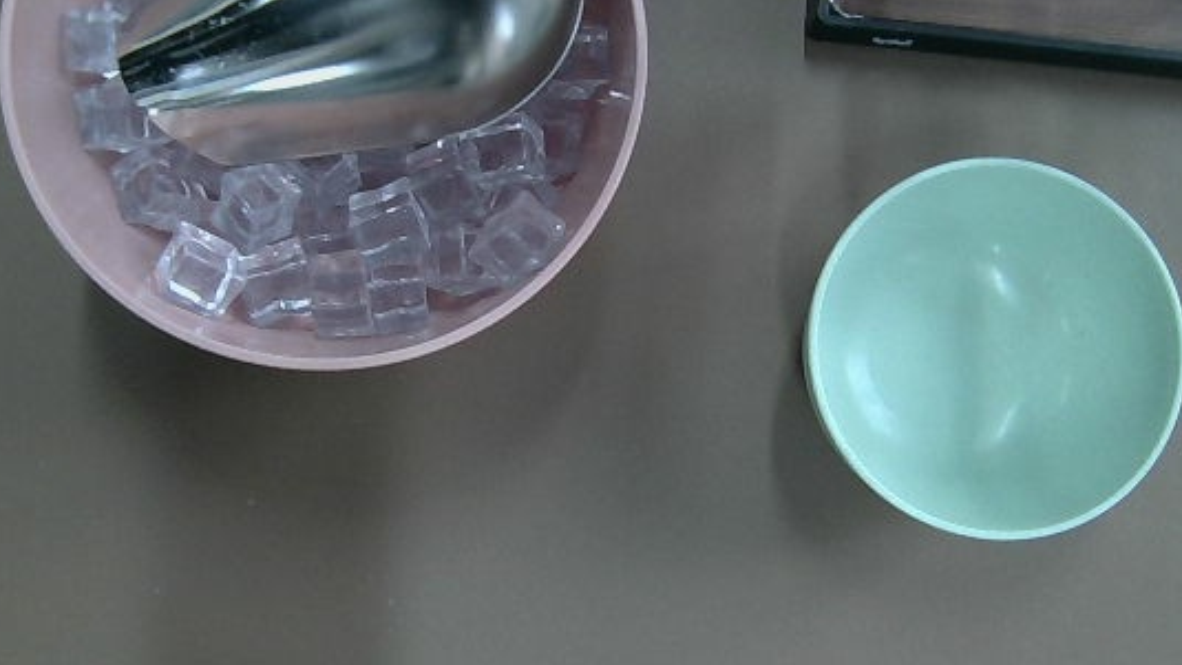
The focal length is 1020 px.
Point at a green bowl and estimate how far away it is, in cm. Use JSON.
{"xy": [999, 341], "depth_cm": 40.4}
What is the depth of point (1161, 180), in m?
0.422
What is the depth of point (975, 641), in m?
0.405
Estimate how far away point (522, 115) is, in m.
0.344
